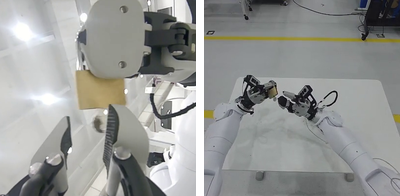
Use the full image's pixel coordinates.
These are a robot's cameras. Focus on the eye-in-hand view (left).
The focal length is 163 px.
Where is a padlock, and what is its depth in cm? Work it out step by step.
Pixel: (100, 94)
Edge pixels: (76, 90), (124, 87)
Span in the image = sqrt((124 - 76)^2 + (90 - 87)^2) = 48 px
Physical span: about 4.0 cm
Distance = focal length * physical span / span in the image = 163 * 4.0 / 48 = 13.6 cm
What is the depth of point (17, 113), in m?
3.154
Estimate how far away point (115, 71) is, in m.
0.124
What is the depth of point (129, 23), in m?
0.117
